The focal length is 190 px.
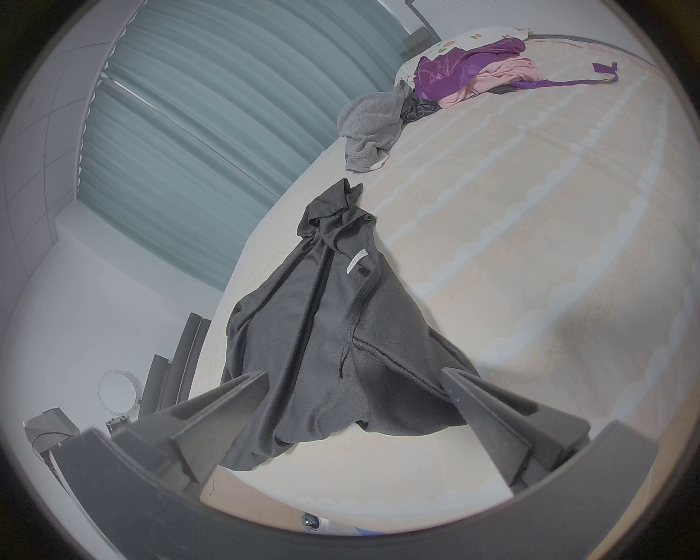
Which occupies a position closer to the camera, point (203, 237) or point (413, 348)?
point (413, 348)

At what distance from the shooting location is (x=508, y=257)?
11.2 centimetres

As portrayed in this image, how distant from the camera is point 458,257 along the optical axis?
0.14m

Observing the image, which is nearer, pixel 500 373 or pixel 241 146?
pixel 500 373

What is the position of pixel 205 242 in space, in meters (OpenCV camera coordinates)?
(-1.590, -0.419, 1.735)

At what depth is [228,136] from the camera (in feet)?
3.54

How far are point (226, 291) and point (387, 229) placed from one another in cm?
103.8

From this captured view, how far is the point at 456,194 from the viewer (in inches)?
6.80

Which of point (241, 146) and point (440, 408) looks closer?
point (440, 408)

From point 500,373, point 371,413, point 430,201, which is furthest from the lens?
point 430,201

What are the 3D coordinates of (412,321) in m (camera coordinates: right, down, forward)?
(0.045, 0.030, 0.131)

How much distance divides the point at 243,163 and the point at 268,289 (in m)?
1.49

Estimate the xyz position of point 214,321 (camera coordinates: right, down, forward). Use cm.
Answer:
(-68.6, 20.9, 82.2)

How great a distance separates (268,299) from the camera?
1.238 feet

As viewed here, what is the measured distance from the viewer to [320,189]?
537mm

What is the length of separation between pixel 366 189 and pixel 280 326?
27.6 cm

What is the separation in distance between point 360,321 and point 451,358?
7.4cm

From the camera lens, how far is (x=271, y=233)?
73.3cm

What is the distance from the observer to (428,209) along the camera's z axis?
19.2cm

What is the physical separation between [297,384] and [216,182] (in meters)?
1.86

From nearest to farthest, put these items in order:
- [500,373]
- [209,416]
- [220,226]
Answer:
[209,416] < [500,373] < [220,226]

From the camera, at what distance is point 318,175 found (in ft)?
2.25

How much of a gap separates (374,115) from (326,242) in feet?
1.08
